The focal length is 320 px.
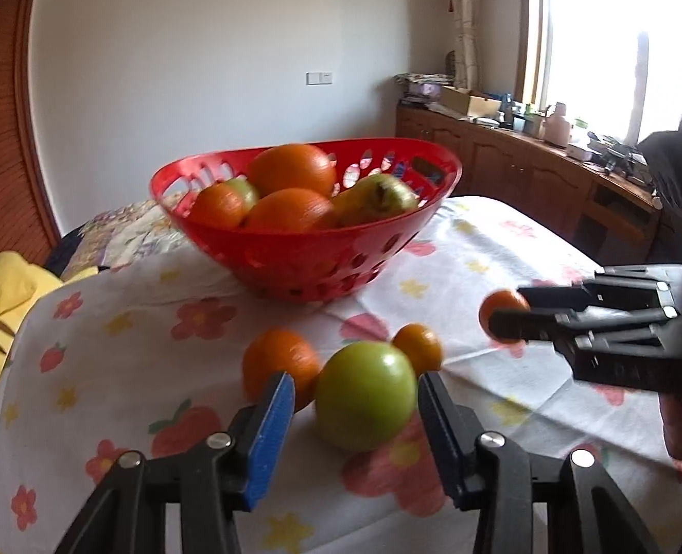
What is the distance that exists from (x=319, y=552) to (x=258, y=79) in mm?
2078

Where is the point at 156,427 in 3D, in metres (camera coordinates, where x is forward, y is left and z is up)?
(0.150, 0.113, -0.087)

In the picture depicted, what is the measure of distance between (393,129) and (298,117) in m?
0.71

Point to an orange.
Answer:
[279,364]

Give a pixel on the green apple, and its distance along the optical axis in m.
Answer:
(365,395), 0.126 m

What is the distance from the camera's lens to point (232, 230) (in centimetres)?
15.1

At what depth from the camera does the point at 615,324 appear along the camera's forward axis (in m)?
0.10

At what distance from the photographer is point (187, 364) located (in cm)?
19.2

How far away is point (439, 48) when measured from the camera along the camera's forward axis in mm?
1827

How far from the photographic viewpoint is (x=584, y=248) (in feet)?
3.68

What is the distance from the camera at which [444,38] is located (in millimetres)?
1781

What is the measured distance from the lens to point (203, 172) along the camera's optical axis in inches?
10.89

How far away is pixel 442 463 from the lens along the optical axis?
76 mm

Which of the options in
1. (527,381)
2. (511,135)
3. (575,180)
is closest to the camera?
(527,381)

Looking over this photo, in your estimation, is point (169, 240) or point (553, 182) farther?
point (553, 182)

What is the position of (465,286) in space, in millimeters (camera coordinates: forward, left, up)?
(262, -109, -7)

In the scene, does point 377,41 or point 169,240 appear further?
point 377,41

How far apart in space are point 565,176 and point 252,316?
1.35 metres

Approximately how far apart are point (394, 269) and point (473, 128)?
1.56 metres
